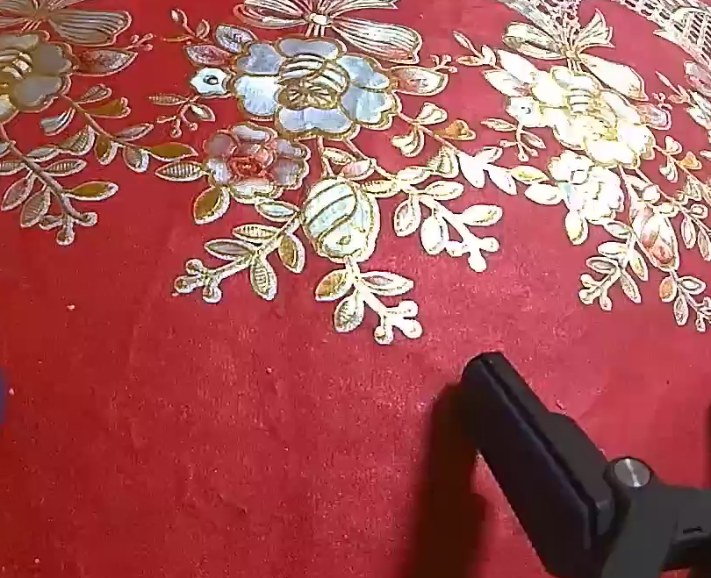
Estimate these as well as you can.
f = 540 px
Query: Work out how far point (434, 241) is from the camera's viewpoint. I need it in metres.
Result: Depth: 0.142 metres.
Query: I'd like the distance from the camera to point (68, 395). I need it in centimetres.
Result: That's 10.4 centimetres.
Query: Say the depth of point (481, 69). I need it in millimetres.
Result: Around 180 millimetres.
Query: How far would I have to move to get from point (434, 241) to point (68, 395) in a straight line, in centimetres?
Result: The distance is about 9.7 centimetres.
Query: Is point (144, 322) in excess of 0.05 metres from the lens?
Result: yes
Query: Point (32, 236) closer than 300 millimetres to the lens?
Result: yes
